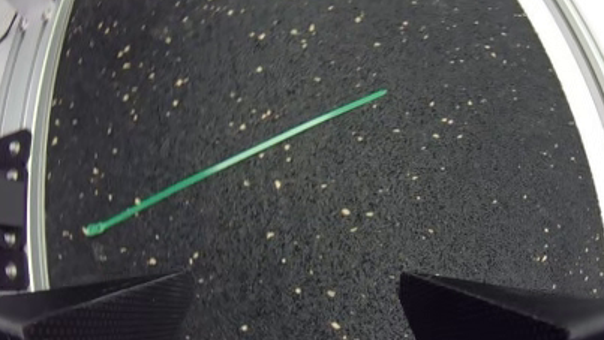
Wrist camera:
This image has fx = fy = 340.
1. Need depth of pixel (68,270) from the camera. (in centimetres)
25.0 cm
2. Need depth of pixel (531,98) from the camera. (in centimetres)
31.1 cm
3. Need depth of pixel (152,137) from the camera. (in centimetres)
28.7 cm
